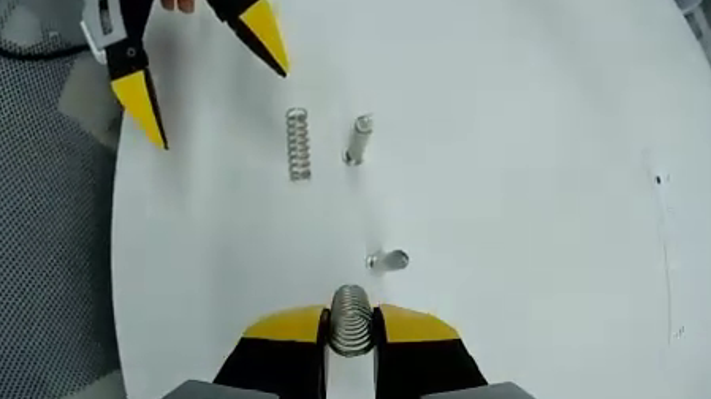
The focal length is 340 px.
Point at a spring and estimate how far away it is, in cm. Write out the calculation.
Location: (300, 159)
Opposite edges: (295, 108), (300, 179)
Apparent size = sqrt((300 - 295)**2 + (179 - 108)**2) = 71 px
True size ~ 5.5 cm
Distance = focal length * true size / apparent size = 340 * 5.5 / 71 = 26.3 cm
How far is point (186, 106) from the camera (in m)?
0.26
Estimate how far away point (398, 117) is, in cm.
26.8
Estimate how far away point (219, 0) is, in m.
0.18
